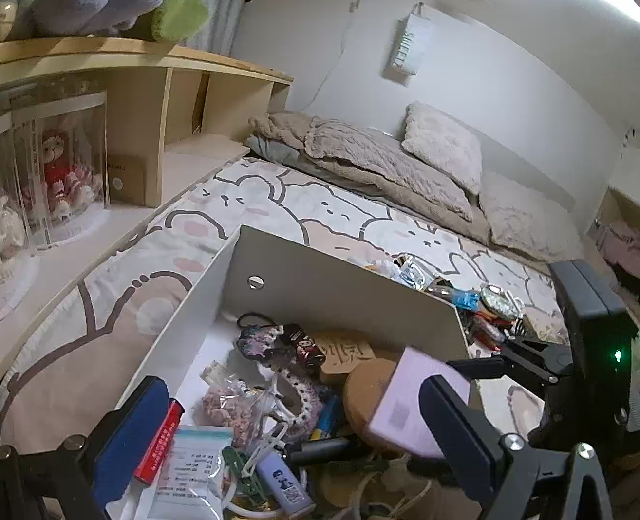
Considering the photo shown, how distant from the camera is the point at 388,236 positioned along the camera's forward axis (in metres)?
0.78

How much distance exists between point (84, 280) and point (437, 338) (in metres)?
0.45

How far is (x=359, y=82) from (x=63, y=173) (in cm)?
125.3

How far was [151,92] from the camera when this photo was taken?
0.35 meters

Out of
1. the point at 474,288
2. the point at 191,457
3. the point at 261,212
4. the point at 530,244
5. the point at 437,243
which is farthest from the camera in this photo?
the point at 530,244

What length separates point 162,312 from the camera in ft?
1.03

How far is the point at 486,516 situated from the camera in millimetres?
40

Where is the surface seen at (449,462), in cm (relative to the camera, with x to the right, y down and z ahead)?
(4.5, 6.4, 7.5)

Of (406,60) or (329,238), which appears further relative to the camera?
(406,60)

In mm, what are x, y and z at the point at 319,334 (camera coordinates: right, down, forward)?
(0, 87, 343)

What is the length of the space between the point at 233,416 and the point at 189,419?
0.04 meters

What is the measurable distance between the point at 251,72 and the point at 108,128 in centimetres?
45.7

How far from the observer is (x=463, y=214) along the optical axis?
1029 mm

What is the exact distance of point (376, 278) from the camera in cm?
31.8

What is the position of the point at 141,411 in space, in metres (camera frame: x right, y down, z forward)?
(-0.058, 0.049, 0.077)

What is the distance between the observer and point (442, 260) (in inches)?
30.34

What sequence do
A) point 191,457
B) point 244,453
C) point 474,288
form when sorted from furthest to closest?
point 474,288 > point 244,453 > point 191,457

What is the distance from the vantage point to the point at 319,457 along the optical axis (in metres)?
0.21

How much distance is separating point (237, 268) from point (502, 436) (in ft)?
0.99

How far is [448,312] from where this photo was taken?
325 millimetres

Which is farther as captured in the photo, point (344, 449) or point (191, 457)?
point (344, 449)

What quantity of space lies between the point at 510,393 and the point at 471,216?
30.67 inches

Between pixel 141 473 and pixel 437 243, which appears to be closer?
pixel 141 473
